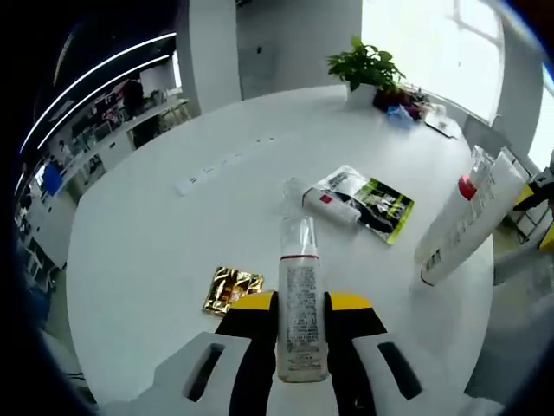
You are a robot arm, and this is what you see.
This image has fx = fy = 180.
Q1. Looking at this photo, is point (x=429, y=290) or the slim bottle seen at (x=299, y=312) farther from where the picture was taken?
A1. I think point (x=429, y=290).

Q2. How far does the camera sit from point (x=425, y=162)? In centimeters, please.
A2. Maybe 39.1 cm.

Q3. Where along the depth axis is the table seen at (x=156, y=251), counting from the camera? In centimeters, please.
A3. Depth: 22.1 cm.

Q4. How far away from the viewer does point (x=371, y=203) sit? In centimeters, please.
A4. About 27.7 cm from the camera.

Q5. Please report how much more distance separates the camera from point (x=355, y=109) than from point (x=235, y=246). In centimeters, please.
A5. Around 46.0 cm, I think.

Q6. From this vantage point, how far off is the green packet seen at (x=374, y=201)? In centimeters, please.
A6. Estimated at 28.1 cm.

